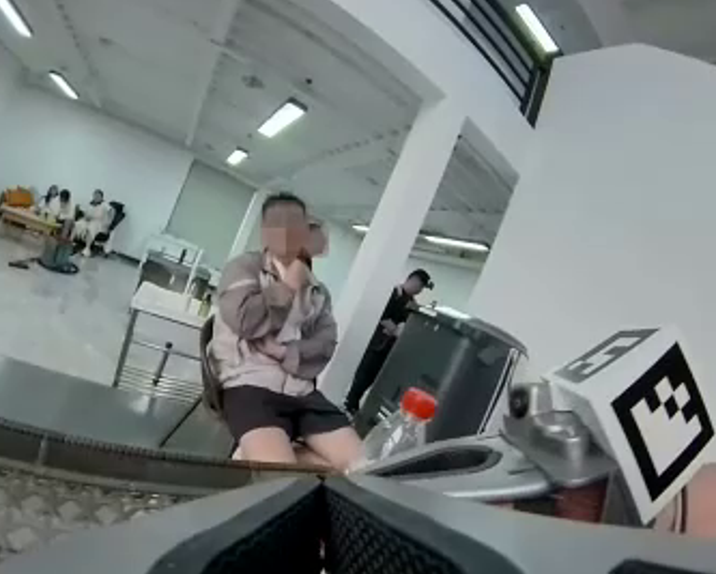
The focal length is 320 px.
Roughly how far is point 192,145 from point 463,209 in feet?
13.93

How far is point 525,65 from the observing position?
2513mm

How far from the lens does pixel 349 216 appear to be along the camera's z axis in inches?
199.45

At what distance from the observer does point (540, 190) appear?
2.21 metres

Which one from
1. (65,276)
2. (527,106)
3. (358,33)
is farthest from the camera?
(65,276)

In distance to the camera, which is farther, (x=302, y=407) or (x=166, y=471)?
(x=302, y=407)

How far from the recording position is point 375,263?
188.8 cm

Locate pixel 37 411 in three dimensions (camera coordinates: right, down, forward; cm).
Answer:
(-122.7, 46.0, 84.2)

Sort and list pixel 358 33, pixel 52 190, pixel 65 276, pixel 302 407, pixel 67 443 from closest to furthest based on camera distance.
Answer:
1. pixel 67 443
2. pixel 302 407
3. pixel 358 33
4. pixel 65 276
5. pixel 52 190

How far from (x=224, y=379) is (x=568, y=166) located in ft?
8.22

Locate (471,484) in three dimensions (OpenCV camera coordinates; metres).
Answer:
(0.052, 0.085, 0.125)

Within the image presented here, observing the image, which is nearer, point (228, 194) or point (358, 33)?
point (358, 33)

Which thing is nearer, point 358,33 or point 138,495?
point 138,495

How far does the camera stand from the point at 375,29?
5.092 feet

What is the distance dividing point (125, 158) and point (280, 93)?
3.27 m

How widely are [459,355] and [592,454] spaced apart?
1.36m

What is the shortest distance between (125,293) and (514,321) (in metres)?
4.11

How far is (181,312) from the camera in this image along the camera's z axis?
1459 millimetres

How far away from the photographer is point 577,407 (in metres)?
0.14

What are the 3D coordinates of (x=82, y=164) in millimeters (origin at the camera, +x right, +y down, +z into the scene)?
(-4305, -2101, 4016)

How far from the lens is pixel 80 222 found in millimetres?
4020

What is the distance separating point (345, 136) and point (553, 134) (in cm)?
207.1

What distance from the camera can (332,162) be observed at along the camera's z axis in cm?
413.2
